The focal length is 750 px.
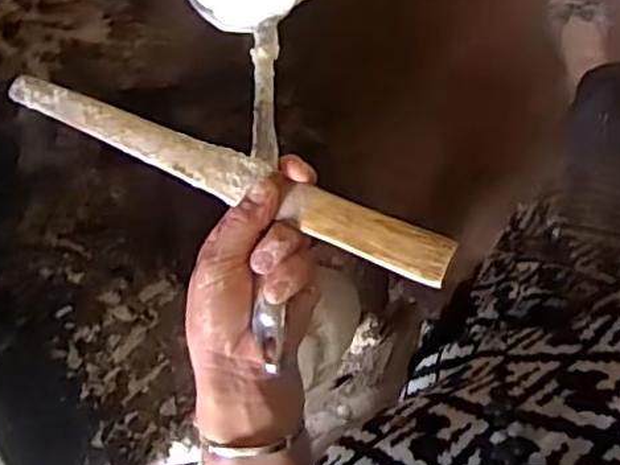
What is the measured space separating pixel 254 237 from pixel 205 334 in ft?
0.20

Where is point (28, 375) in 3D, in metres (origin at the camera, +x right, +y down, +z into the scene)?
(-0.318, 0.162, 0.855)

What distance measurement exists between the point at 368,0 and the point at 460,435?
1.26m

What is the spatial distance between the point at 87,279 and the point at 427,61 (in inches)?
30.22

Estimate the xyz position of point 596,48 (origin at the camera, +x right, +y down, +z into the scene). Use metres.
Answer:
(0.482, -0.310, 1.235)

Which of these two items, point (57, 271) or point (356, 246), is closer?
point (356, 246)

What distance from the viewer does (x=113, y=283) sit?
1062 millimetres

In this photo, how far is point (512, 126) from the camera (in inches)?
54.46

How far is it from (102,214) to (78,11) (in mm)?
328

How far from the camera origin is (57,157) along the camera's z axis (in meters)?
1.11

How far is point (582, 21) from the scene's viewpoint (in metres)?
1.23

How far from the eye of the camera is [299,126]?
5.056 ft

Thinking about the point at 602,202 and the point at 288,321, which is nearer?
the point at 288,321

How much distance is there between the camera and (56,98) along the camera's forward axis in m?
0.56

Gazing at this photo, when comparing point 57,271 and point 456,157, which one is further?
point 456,157

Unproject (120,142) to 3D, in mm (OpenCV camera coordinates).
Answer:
(-129, -62, 515)

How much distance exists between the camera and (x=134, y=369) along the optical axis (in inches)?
39.58

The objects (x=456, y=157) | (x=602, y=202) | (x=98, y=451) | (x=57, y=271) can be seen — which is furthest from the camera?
(x=456, y=157)

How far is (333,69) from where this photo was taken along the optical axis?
149.4cm

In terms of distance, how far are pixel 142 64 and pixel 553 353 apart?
0.99 metres

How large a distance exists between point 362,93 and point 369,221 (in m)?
1.13

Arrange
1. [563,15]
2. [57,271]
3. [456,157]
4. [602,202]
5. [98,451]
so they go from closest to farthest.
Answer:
1. [602,202]
2. [98,451]
3. [57,271]
4. [563,15]
5. [456,157]

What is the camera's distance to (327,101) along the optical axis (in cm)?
151.9
